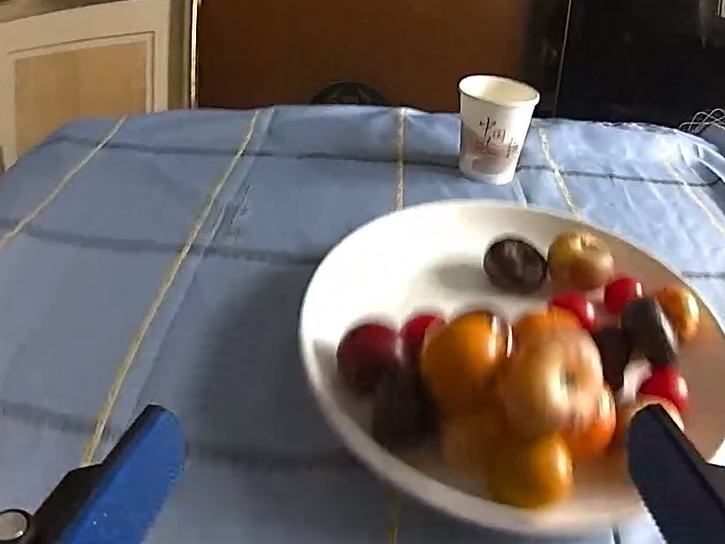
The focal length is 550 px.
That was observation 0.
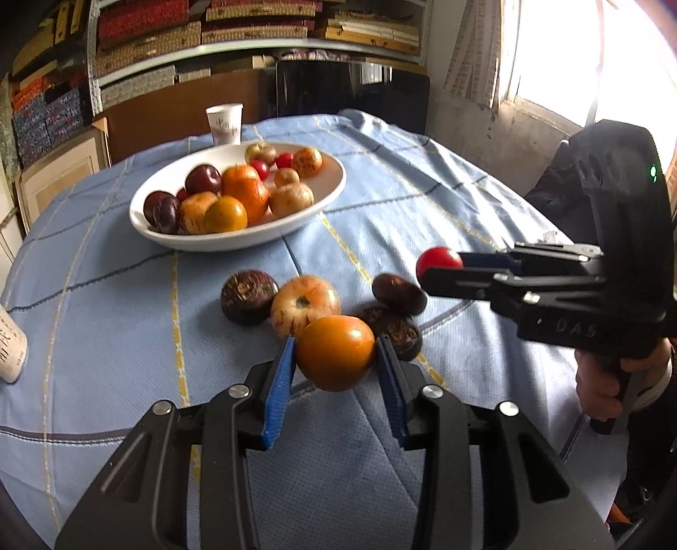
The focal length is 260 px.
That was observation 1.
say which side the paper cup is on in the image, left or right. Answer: left
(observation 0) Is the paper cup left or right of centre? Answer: right
